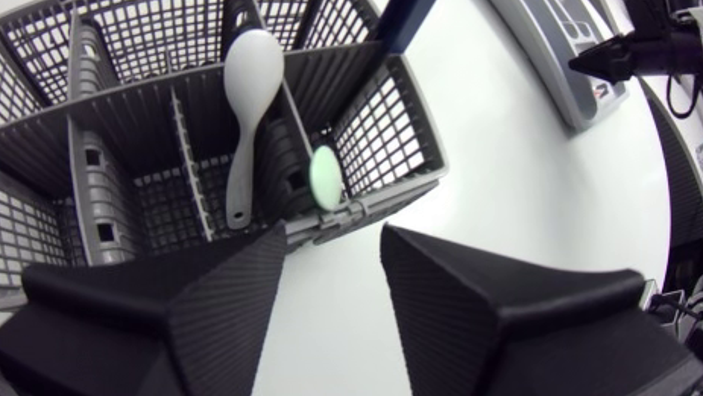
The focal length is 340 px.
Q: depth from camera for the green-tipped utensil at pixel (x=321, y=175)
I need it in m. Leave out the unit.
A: 0.120
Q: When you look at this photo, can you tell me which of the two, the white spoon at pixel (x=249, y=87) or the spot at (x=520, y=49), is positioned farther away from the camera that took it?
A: spot at (x=520, y=49)
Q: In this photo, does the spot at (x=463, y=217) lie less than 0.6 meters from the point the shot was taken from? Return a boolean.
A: True
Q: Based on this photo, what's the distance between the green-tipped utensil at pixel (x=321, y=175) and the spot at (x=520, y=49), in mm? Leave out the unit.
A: 424
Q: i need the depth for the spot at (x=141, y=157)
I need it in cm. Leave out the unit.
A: 17.2
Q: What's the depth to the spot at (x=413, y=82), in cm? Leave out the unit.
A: 16.1
